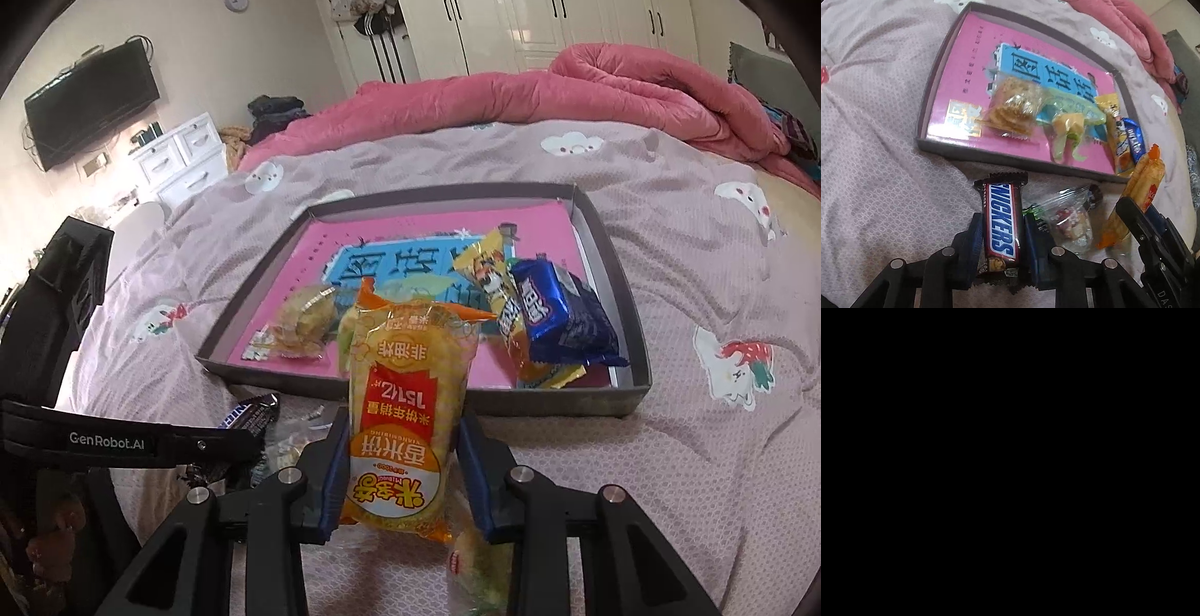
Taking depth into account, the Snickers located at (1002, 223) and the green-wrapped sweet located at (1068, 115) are 11.8 cm apart.
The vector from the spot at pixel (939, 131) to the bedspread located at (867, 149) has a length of 6.1 cm.
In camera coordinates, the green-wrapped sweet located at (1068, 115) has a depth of 16.2 cm.
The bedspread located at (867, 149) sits 9.9 cm from the camera.
